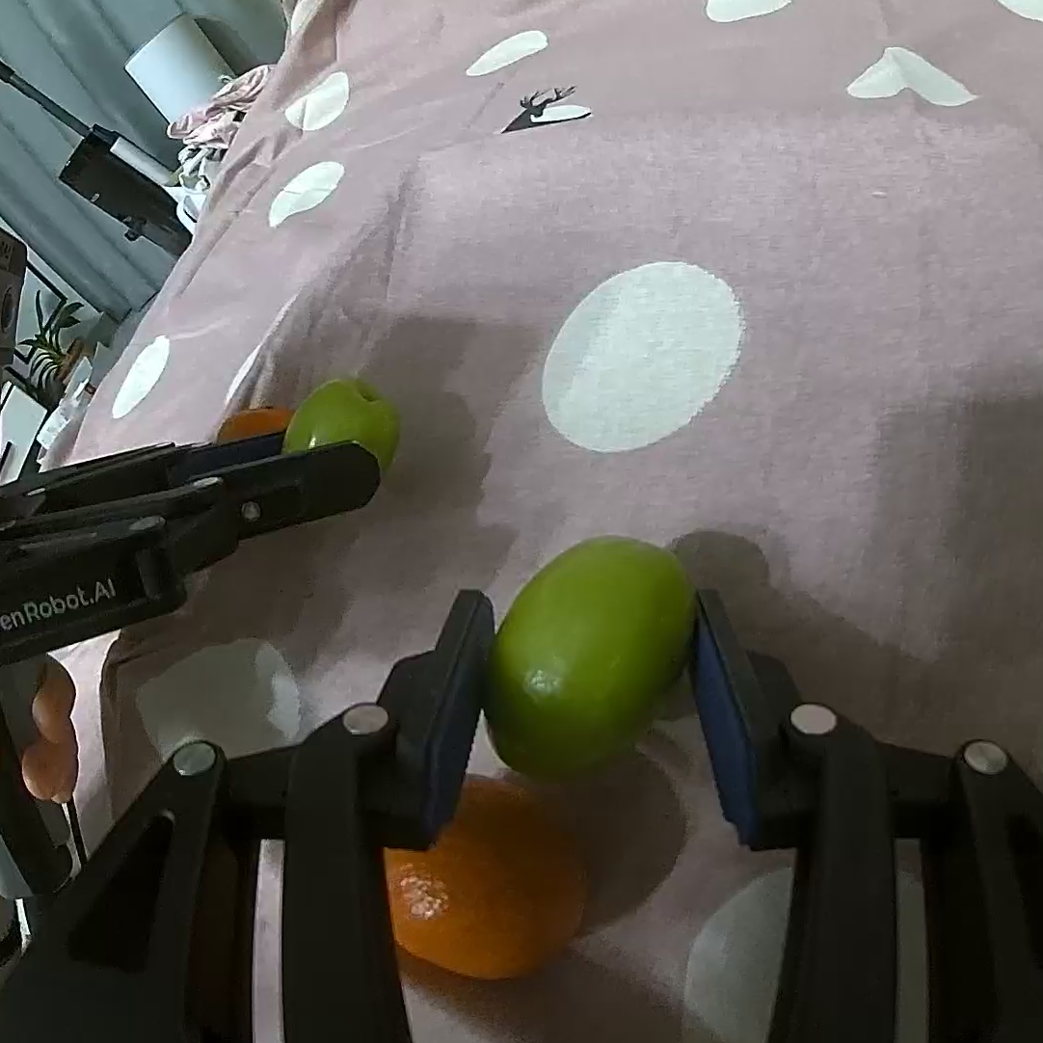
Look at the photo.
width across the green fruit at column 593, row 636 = 3.2 centimetres
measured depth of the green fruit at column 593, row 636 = 9.6 centimetres
